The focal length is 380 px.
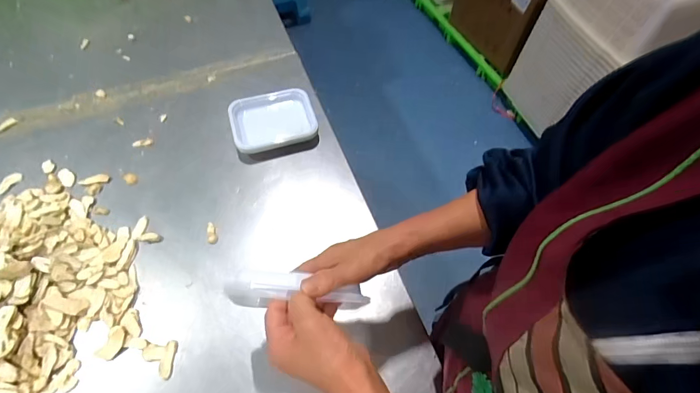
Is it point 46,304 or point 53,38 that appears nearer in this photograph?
point 46,304

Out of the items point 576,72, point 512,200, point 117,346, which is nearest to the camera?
point 512,200

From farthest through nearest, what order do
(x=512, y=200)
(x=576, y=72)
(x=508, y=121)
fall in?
(x=508, y=121) → (x=576, y=72) → (x=512, y=200)

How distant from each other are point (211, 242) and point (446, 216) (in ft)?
1.24

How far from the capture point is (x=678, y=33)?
1068 millimetres

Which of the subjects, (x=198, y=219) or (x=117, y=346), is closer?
(x=117, y=346)

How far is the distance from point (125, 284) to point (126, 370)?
0.392 feet

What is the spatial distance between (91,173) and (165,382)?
1.256ft

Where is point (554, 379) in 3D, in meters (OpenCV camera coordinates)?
(0.112, 0.100, 0.206)

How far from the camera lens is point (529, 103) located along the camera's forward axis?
1609 mm

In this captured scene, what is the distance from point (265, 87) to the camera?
767 millimetres

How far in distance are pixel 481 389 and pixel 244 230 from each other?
1.351ft

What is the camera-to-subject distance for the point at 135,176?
25.61 inches

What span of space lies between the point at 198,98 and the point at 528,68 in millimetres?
1317

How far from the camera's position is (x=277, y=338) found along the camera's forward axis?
13.10 inches

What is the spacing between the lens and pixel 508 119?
5.475ft

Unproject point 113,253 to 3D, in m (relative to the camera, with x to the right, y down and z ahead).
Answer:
(-0.362, 0.087, 0.575)

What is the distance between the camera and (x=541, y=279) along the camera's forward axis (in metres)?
0.23

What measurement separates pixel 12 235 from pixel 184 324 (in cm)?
29.0

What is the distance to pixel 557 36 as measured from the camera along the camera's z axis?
4.005ft

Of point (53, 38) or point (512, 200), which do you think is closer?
point (512, 200)

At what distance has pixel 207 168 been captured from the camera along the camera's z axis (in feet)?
2.19

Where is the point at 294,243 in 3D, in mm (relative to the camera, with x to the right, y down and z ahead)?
(-88, 75, 599)
